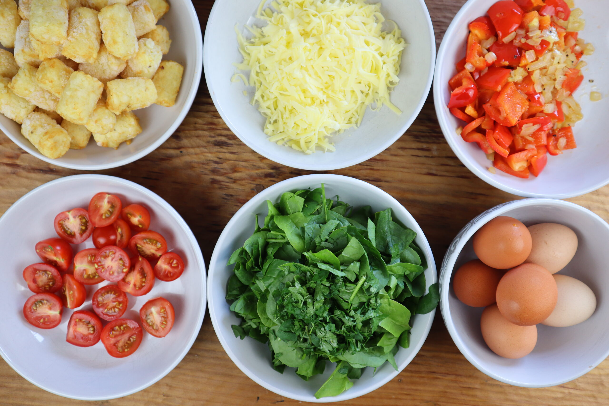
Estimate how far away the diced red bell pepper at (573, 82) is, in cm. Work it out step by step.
Endpoints: (578, 69), (565, 90)
Real span ≈ 2.1 cm
Span in pixels = √((578 - 565)² + (90 - 69)²) = 25 px
Focal length ≈ 860 px
Distance = focal length · real span / span in pixels = 860 · 2.1 / 25 = 72.2 cm
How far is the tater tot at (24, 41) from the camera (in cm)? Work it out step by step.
Endpoints: (21, 20), (36, 67)
Real span ≈ 4.2 cm
Span in pixels = √((36 - 21)² + (67 - 20)²) = 49 px
Distance = focal length · real span / span in pixels = 860 · 4.2 / 49 = 73.7 cm
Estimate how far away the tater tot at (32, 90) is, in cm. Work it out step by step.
Endpoints: (12, 78), (57, 104)
Real span ≈ 4.4 cm
Span in pixels = √((57 - 12)² + (104 - 78)²) = 52 px
Distance = focal length · real span / span in pixels = 860 · 4.4 / 52 = 72.8 cm
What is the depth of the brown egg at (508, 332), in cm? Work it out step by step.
Endpoints: (480, 318), (533, 347)
Real span ≈ 5.1 cm
Span in pixels = √((533 - 480)² + (347 - 318)²) = 60 px
Distance = focal length · real span / span in pixels = 860 · 5.1 / 60 = 73.1 cm
